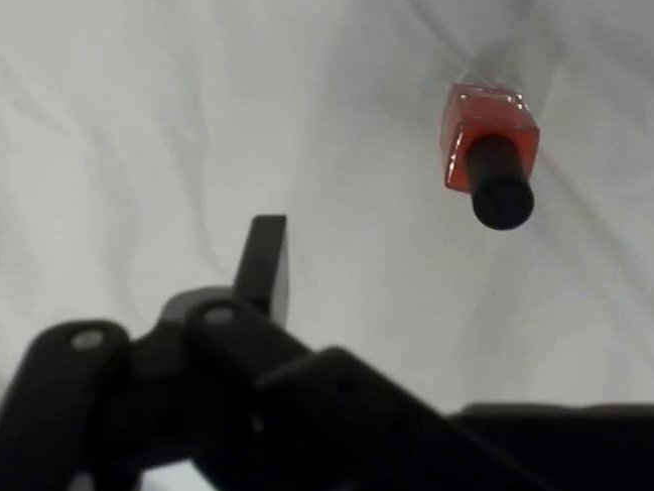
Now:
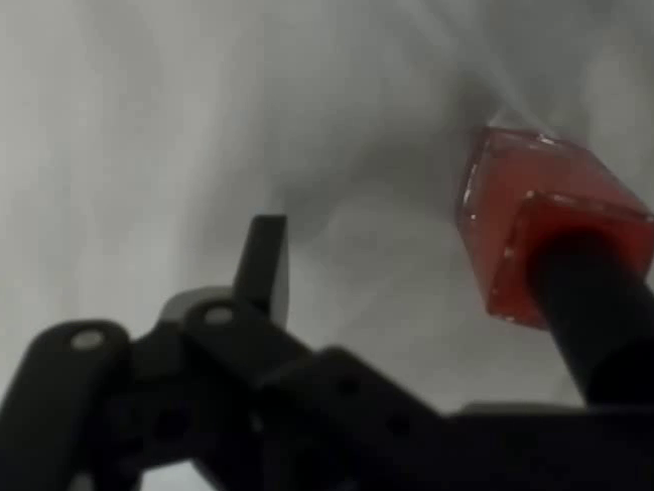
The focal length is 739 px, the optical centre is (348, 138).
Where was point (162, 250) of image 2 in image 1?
[253, 158]
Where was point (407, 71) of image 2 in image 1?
[404, 49]
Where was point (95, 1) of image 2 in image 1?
[216, 6]
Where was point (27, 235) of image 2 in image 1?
[173, 147]
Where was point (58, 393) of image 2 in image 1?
on the gripper
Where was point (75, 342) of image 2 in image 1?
on the gripper
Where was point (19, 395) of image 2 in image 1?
on the gripper
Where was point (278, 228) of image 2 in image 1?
on the gripper
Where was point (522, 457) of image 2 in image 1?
on the gripper
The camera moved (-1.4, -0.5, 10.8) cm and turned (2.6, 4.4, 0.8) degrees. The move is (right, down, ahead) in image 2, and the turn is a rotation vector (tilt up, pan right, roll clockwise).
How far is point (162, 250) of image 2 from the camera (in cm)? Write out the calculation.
In image 1: (253, 158)
Lens distortion: small
Without the rotation = (253, 158) rotated by (-2.6, -4.4, -0.8) degrees = (195, 194)
Disparity in y = 194 - 250 = -56 px
Pixels from centre = 194 - 138 = 56 px
Depth = (focal length * move down - pixels from centre * move ahead) / disparity = (739 * (-0.5) - 56 * 10.8) / (-56) = (-369.5 - 604.8) / (-56) = -974.3 / (-56) = 17.4 cm
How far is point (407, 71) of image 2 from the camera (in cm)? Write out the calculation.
In image 1: (404, 49)
Lens distortion: small
Without the rotation = (404, 49) rotated by (-2.6, -4.4, -0.8) degrees = (346, 83)
Disparity in x = 346 - 407 = -61 px
Pixels from centre = 346 - 348 = -2 px
Depth = (focal length * move right - pixels from centre * move ahead) / disparity = (739 * (-1.4) - (-2) * 10.8) / (-61) = (-1034.6 - (-21.6)) / (-61) = -1013 / (-61) = 16.6 cm
